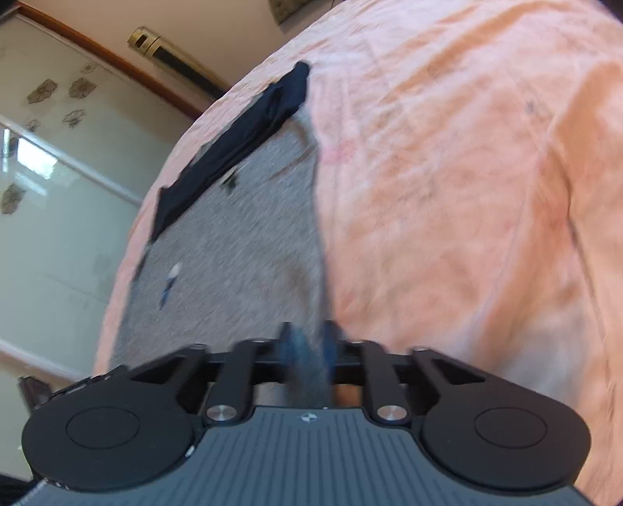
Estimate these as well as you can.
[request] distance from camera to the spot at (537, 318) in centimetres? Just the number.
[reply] 9.1
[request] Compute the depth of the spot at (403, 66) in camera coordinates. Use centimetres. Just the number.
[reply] 21.6
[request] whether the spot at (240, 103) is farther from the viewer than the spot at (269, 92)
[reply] Yes
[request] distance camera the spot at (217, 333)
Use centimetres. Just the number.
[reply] 23.7
